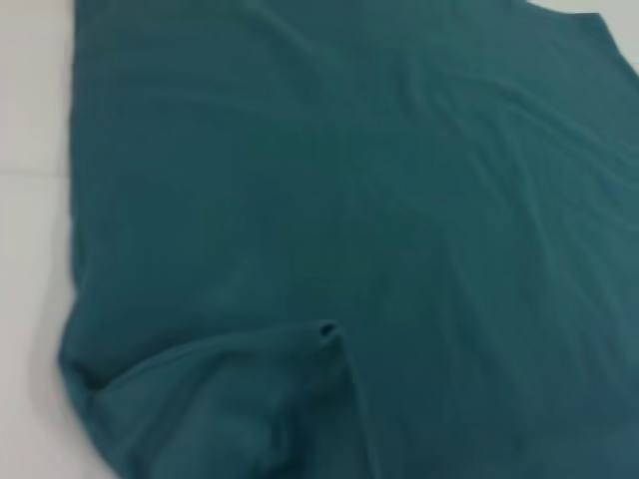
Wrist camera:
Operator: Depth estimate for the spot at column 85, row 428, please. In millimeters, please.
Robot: ~201mm
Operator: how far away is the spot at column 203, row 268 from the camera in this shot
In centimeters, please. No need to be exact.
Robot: ~26cm
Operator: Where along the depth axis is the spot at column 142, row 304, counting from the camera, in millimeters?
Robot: ~240mm
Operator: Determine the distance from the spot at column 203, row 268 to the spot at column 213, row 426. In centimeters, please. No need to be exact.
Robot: ~7cm
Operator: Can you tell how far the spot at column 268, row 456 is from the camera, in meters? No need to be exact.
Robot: ~0.22m
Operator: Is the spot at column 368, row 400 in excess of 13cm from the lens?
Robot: Yes
